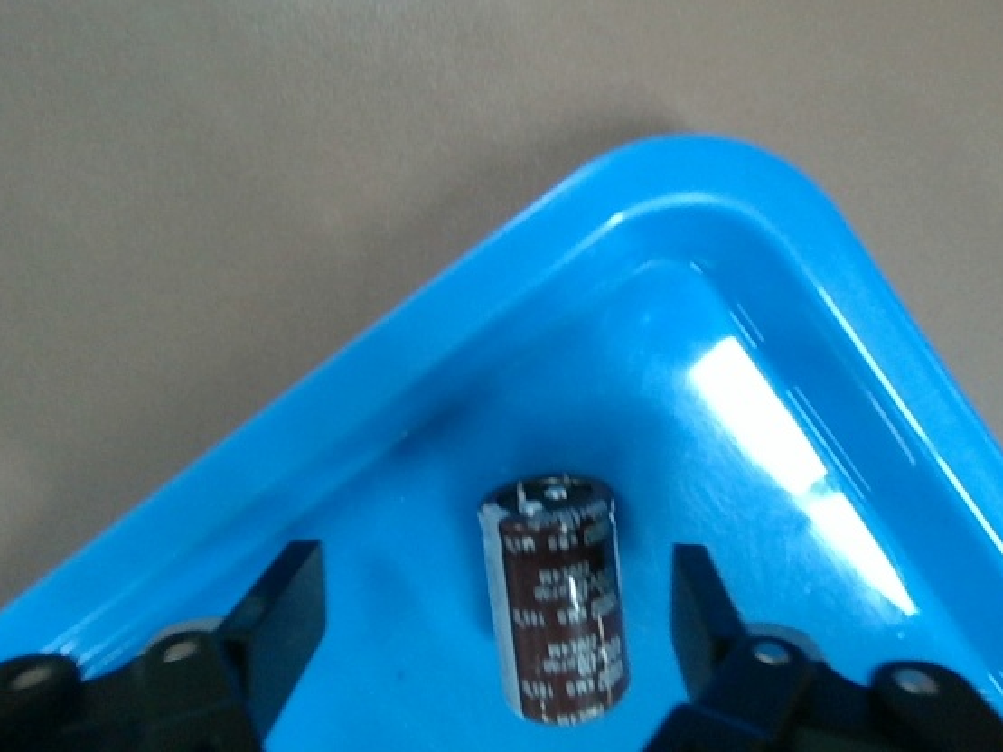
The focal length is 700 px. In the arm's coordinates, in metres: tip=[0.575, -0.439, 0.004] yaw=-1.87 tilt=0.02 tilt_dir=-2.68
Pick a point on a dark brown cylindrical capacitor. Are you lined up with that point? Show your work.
Dark brown cylindrical capacitor: at (548, 526)
Spot straight below the gripper: (496, 590)
Offset right in the image ≈ 0.013 m
Offset up in the image ≈ 0.023 m
Image right, in the arm's axes = (cos(yaw), sin(yaw)) = (cos(-1.87), sin(-1.87)) = (-0.295, -0.956)
Image up, in the arm's axes = (-sin(yaw), cos(yaw)) = (0.956, -0.295)
Move = offset right × image right + offset up × image up = 0.013 × (-0.295, -0.956) + 0.023 × (0.956, -0.295) = (0.018, -0.019) m
Goal = tip + move = (0.575, -0.439) + (0.018, -0.019) = (0.593, -0.458) m
Distance to move = √(0.018² + (-0.019)²) = 0.026 m
Lined up (within 0.02 m)? 0.026 ≥ 0.02, so no
